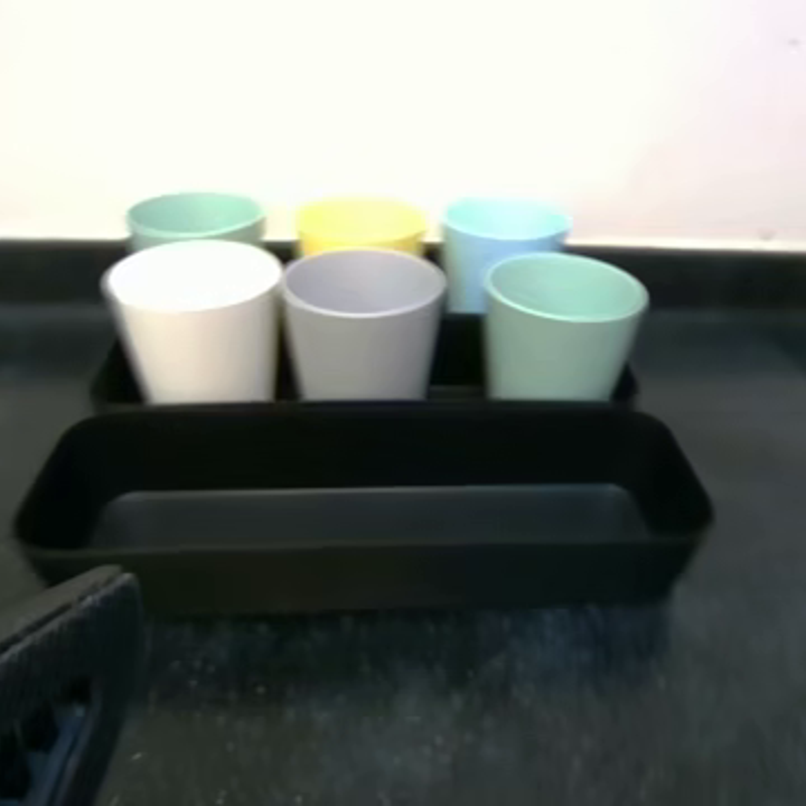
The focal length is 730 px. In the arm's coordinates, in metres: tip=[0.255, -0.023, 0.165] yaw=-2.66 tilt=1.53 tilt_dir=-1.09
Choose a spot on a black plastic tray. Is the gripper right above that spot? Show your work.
Black plastic tray: at (366, 569)
Going straight down, the gripper lands: below the image
Error right in the image ~ -0.032 m
Error up in the image ~ 0.133 m
Image right, in the arm's axes = (cos(yaw), sin(yaw)) = (cos(-2.66), sin(-2.66)) = (-0.886, -0.463)
Image up, in the arm's axes = (-sin(yaw), cos(yaw)) = (0.463, -0.886)
Move = error right * image right + error up * image up = -0.032 * (-0.886, -0.463) + 0.133 * (0.463, -0.886) = (0.090, -0.103) m
Goal = tip + move = (0.255, -0.023) + (0.090, -0.103) = (0.345, -0.126) m
Length of the move = sqrt(0.090**2 + (-0.103)**2) = 0.137 m
Lined up (within 0.02 m)? 0.137 >= 0.02, so no
